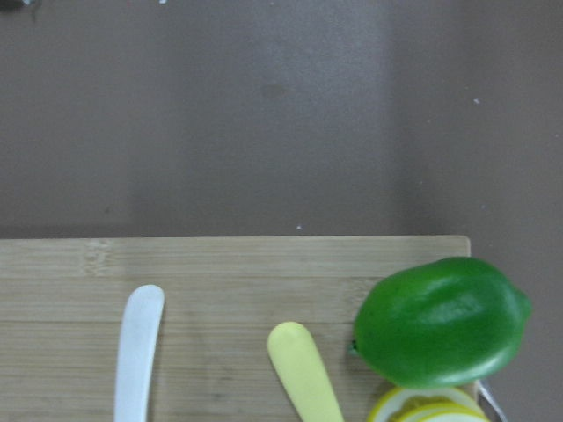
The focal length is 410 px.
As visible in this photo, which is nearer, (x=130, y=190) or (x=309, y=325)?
(x=309, y=325)

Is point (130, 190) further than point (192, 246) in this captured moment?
Yes

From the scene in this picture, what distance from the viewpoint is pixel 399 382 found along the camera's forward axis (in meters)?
0.162

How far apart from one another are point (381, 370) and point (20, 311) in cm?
17.8

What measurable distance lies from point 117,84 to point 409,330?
197 mm

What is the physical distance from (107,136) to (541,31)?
9.63 inches

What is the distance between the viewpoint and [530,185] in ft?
0.704

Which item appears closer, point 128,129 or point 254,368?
point 254,368

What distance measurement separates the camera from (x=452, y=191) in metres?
0.216

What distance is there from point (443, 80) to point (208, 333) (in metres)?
0.182

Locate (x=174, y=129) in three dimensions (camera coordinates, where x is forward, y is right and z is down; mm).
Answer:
(225, -60, -44)

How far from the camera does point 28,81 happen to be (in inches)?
9.08

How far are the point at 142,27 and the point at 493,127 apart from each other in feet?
0.660

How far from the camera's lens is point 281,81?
22.4cm

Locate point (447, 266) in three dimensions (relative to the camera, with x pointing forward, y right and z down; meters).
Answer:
(0.164, 0.066, 0.023)

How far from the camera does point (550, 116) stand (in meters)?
0.216

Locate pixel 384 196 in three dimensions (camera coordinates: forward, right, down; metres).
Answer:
(0.218, 0.055, -0.007)

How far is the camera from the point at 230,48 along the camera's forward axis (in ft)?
0.743

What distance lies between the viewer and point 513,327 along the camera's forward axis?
6.13 inches

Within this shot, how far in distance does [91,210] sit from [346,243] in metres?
0.140

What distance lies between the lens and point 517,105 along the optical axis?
0.218 m
